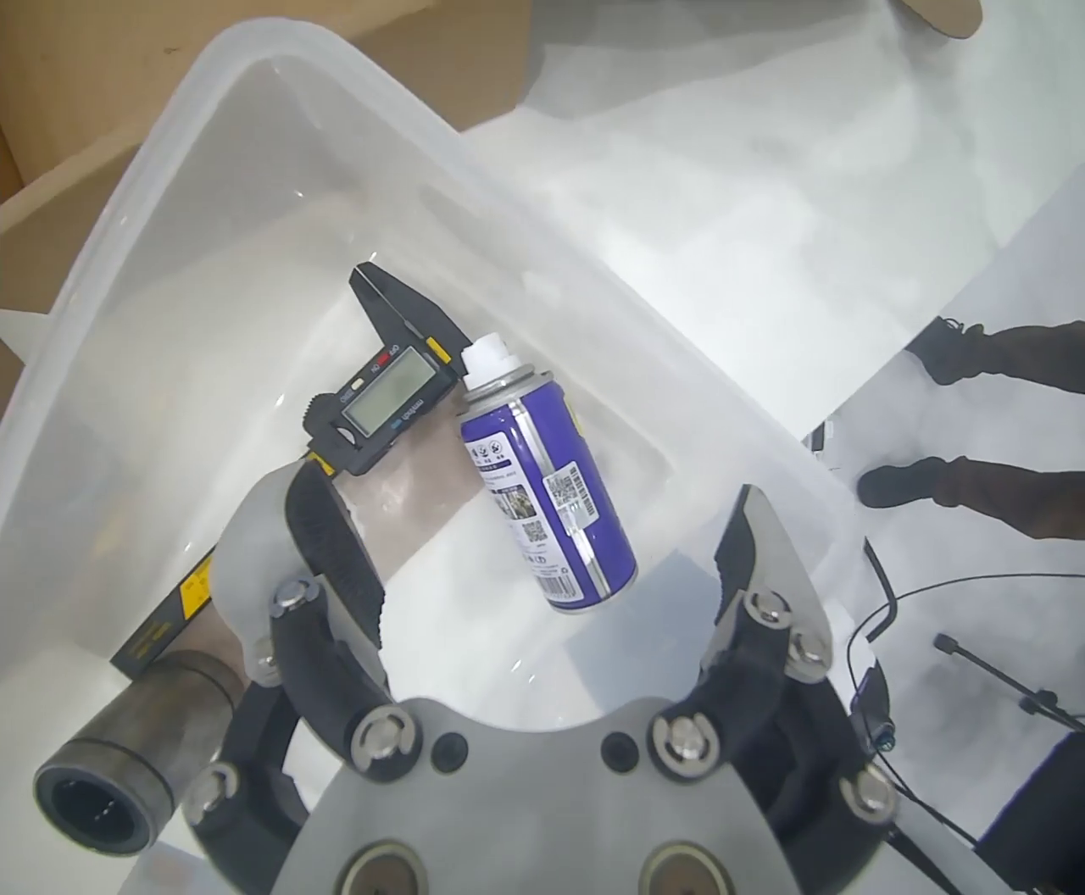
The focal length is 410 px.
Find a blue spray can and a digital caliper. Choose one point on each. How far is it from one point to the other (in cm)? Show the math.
Blue spray can: pixel (544, 490), depth ≈ 14.9 cm
Digital caliper: pixel (387, 409), depth ≈ 16.6 cm
Gap across the image ≈ 7.2 cm
Depth gap = 16.6 − 14.9 = 1.7 cm
Distance = √(gap across the image² + depth gap²) = √(7.2² + 1.7²) = 7.4 cm
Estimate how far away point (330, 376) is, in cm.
17.8
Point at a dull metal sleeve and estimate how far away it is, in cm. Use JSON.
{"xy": [145, 736], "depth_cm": 14.7}
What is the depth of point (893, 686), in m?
1.184
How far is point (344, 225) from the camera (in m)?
0.167
